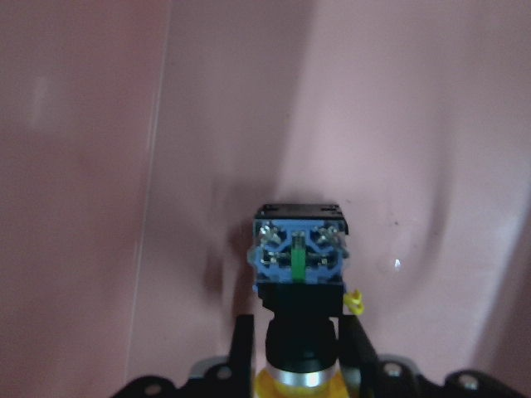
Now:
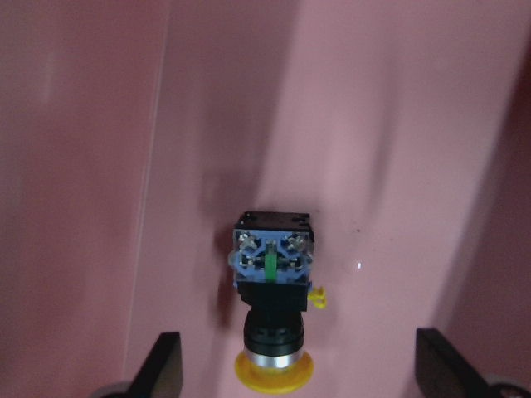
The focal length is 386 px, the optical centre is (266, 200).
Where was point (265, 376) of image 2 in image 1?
[292, 396]
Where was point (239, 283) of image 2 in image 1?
[260, 285]
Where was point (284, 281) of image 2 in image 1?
[315, 281]
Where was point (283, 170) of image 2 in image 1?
[306, 155]
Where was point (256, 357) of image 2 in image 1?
[282, 374]
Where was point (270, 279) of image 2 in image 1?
[297, 278]
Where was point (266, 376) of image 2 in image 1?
[294, 396]
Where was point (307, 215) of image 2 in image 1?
[336, 206]
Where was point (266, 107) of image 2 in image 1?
[286, 83]
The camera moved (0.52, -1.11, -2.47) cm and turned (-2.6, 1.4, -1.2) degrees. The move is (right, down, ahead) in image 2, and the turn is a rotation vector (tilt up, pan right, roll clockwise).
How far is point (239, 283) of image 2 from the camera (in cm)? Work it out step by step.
In image 1: (260, 285)
Lens distortion: small
Without the rotation = (260, 285) rotated by (2.6, -1.4, 1.2) degrees = (249, 267)
Shift in y = 267 − 283 = -16 px
Pixels from centre = 267 − 200 = 67 px
Depth = (focal length × move down − pixels from centre × move ahead) / shift = (386 × (-1.11) − 67 × (-2.47)) / (-16) = (-428.46 − (-165.49)) / (-16) = -262.97 / (-16) = 16.4 cm
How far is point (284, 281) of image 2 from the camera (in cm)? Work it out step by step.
In image 1: (315, 281)
Lens distortion: small
Without the rotation = (315, 281) rotated by (2.6, -1.4, 1.2) degrees = (304, 264)
Shift in x = 304 − 284 = 20 px
Pixels from centre = 304 − 266 = 38 px
Depth = (focal length × move right − pixels from centre × move ahead) / shift = (386 × 0.52 − 38 × (-2.47)) / 20 = (200.72 − (-93.86)) / 20 = 294.58 / 20 = 14.7 cm
